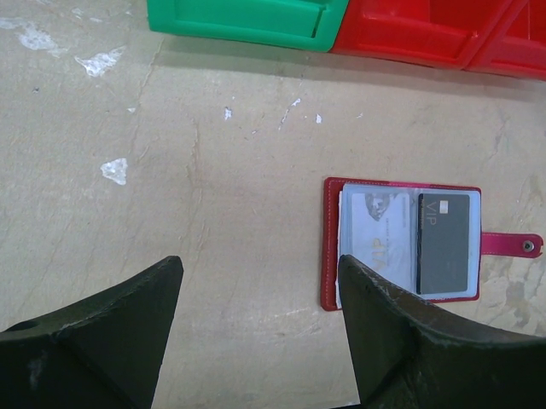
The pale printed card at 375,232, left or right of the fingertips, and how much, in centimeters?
Right by 8.7 centimeters.
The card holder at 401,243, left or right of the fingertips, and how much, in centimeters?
Right by 11.0 centimeters.
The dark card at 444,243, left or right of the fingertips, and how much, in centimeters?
Right by 15.2 centimeters.
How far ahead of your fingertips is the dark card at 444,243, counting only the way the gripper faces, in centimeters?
Approximately 8.6 centimeters.
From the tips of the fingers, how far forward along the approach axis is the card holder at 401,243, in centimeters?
Approximately 7.9 centimeters.
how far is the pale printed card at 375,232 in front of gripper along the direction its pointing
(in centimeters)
Approximately 8.1 centimeters.
